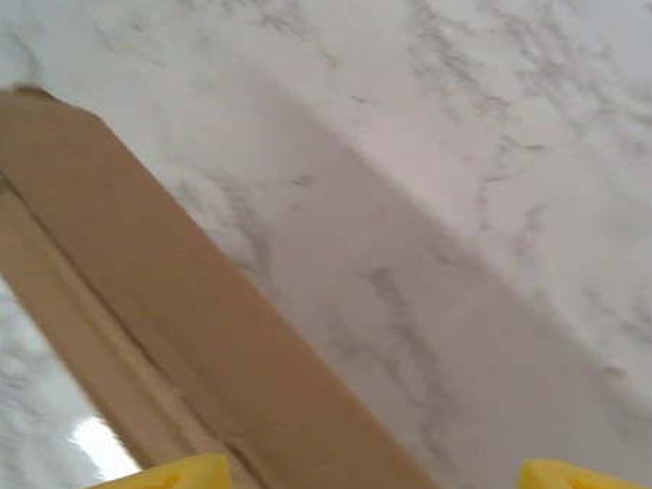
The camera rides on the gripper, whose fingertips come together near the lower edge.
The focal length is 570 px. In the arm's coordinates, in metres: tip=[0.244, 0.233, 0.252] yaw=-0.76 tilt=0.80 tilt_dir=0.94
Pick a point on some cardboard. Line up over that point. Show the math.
Cardboard: pixel (175, 272)
Spot straight below the gripper: (411, 483)
Offset right in the picture: about -0.072 m
Offset up in the picture: about 0.061 m
Picture right, in the arm's axes = (cos(yaw), sin(yaw)) = (cos(-0.76), sin(-0.76)) = (0.725, -0.689)
Picture up, in the arm's axes = (-sin(yaw), cos(yaw)) = (0.689, 0.725)
Move = offset right * picture right + offset up * picture up = -0.072 * (0.725, -0.689) + 0.061 * (0.689, 0.725) = (-0.010, 0.094) m
Goal = tip + move = (0.244, 0.233) + (-0.010, 0.094) = (0.234, 0.327) m
Distance to move = sqrt((-0.010)^2 + 0.094^2) = 0.095 m
Lined up before the move (within 0.02 m)? 0.095 >= 0.02, so no
